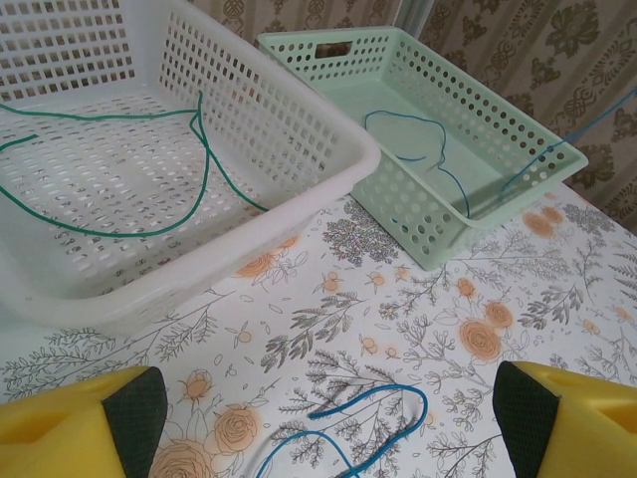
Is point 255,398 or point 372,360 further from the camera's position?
point 372,360

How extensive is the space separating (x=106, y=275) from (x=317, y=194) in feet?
0.566

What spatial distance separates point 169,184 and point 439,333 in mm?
282

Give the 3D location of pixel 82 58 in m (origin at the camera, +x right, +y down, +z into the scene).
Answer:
(-0.250, -0.189, 0.400)

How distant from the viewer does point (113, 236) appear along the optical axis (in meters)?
0.310

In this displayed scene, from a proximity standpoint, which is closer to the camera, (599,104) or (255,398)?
(255,398)

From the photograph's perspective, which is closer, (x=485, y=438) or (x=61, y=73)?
(x=485, y=438)

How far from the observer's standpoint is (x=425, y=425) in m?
0.281

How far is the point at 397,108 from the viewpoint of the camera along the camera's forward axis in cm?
58.2

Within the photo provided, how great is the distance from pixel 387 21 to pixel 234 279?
1.973 feet

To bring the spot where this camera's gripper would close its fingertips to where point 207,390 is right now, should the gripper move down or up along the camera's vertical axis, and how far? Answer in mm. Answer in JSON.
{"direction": "down", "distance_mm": 68}

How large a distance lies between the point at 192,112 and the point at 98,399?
403mm

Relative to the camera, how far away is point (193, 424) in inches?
9.65

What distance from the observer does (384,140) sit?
1.690ft

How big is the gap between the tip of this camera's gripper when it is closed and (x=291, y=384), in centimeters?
19.7

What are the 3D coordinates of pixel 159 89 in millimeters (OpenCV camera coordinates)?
(-189, -175, 448)

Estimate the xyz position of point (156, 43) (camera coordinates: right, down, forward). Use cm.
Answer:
(-18.2, -21.7, 42.4)

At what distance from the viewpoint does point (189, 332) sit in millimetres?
284

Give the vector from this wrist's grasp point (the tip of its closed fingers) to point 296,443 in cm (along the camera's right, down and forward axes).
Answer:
(-1.9, 9.9, 15.9)

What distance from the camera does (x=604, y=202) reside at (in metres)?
0.581

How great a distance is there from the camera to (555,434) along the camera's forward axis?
0.232ft

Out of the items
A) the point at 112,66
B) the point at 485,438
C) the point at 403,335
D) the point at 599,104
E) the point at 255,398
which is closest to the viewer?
the point at 255,398

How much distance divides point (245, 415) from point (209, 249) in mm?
122

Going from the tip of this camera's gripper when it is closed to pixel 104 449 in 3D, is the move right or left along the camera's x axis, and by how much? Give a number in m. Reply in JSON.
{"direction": "left", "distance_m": 0.042}

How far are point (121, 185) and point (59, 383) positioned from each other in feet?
0.588

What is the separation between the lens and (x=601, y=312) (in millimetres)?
406

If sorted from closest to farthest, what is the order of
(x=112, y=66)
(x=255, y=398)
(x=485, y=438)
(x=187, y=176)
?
1. (x=255, y=398)
2. (x=485, y=438)
3. (x=187, y=176)
4. (x=112, y=66)
